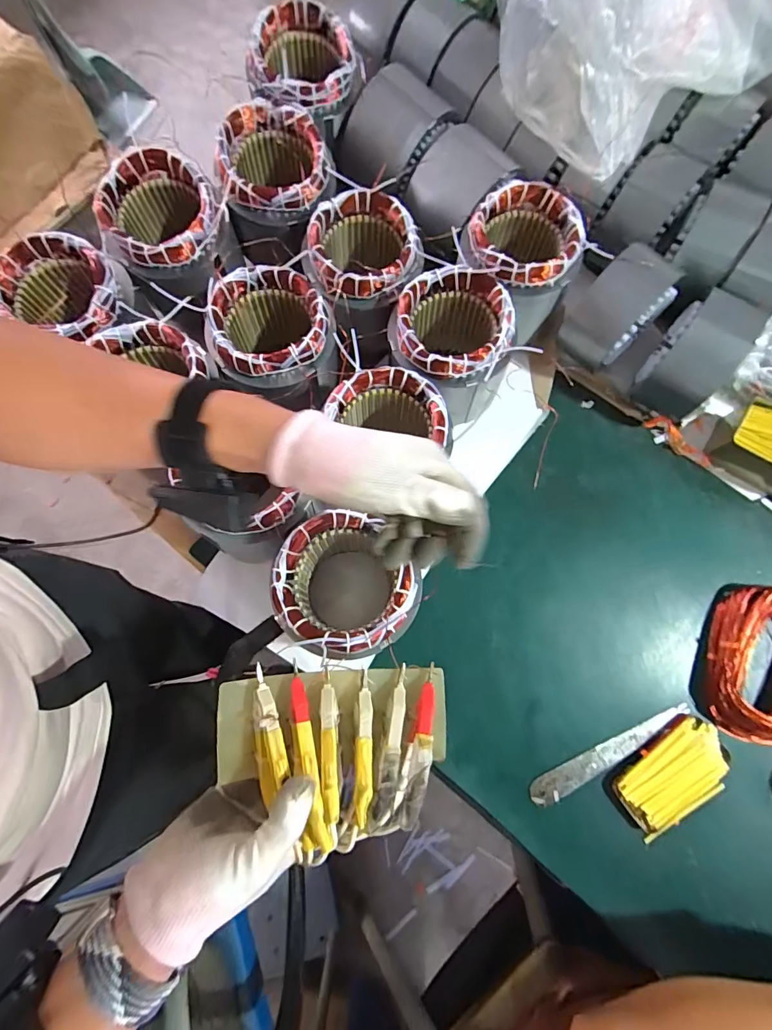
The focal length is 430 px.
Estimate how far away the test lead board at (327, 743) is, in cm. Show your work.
Edge pixels: (217, 753), (446, 753)
True size ~ 17.1 cm
Apparent size = 446 - 217 = 229 px
Distance from the camera = focal length * true size / apparent size = 430 * 17.1 / 229 = 32.1 cm
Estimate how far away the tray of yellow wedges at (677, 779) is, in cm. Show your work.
Edge pixels: (623, 809), (719, 739)
True size ~ 14.5 cm
Apparent size = sqrt((719 - 623)**2 + (809 - 739)**2) = 119 px
Distance from the camera = focal length * true size / apparent size = 430 * 14.5 / 119 = 52.4 cm
